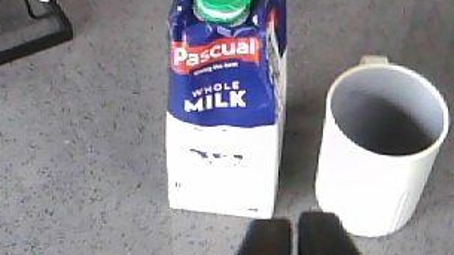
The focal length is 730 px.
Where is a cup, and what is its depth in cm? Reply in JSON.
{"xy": [386, 115], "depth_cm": 53.0}
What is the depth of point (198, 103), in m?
0.438
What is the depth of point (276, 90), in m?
0.444
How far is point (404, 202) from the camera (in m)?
0.496
